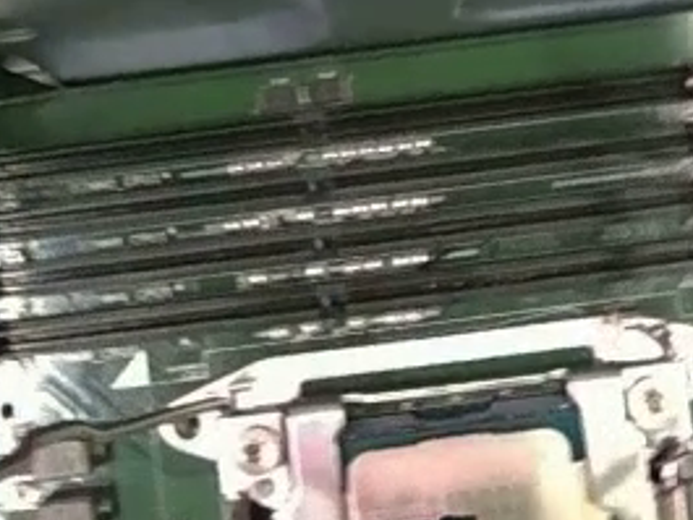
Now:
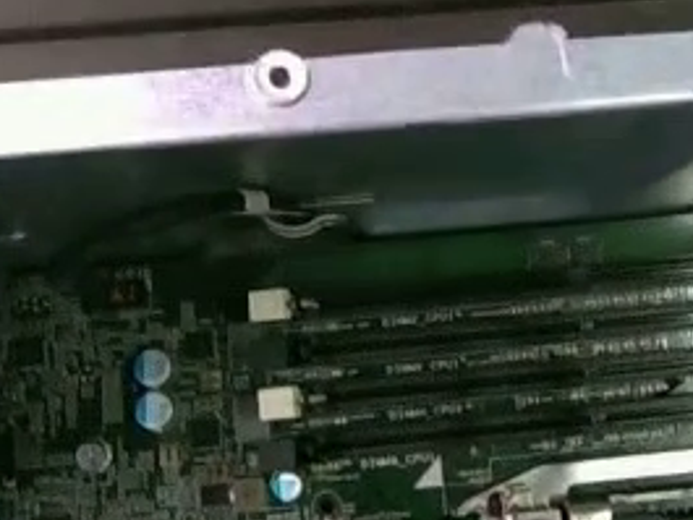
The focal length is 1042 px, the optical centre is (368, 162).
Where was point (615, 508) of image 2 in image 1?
[353, 408]
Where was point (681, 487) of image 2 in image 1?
[441, 381]
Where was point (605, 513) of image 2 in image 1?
[336, 415]
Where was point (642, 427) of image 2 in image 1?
[395, 308]
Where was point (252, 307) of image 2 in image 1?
out of view
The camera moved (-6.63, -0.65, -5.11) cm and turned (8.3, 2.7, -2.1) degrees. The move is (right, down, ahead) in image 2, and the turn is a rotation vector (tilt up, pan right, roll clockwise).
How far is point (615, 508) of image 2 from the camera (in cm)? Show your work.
Same point in image 1: (353, 408)
Lens distortion: small
With the camera's turn undone = (353, 408) rotated by (-8.3, -2.7, 2.1) degrees = (290, 573)
Shift in x = 290 - 615 = -325 px
Pixels from centre = 290 - 368 = -78 px
Depth = (focal length × move right - pixels from centre × move ahead) / shift = (1042 × (-6.63) - (-78) × (-5.11)) / (-325) = (-6908.46 - 398.58) / (-325) = -7307.04 / (-325) = 22.5 cm
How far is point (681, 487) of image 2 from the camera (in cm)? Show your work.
Same point in image 1: (441, 381)
Lens distortion: small
With the camera's turn undone = (441, 381) rotated by (-8.3, -2.7, 2.1) degrees = (383, 546)
Shift in x = 383 - 681 = -298 px
Pixels from centre = 383 - 368 = 15 px
Depth = (focal length × move right - pixels from centre × move ahead) / shift = (1042 × (-6.63) - 15 × (-5.11)) / (-298) = (-6908.46 - (-76.65)) / (-298) = -6831.81 / (-298) = 22.9 cm
